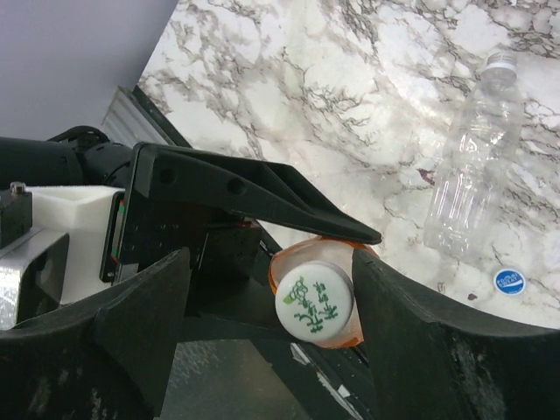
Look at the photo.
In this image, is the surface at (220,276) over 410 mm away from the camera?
no
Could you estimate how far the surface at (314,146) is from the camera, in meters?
0.480 m
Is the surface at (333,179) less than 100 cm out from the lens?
yes
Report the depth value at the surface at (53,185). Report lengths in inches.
7.8 in
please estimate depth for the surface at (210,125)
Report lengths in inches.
22.6 in
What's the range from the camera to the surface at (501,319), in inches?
2.9 in
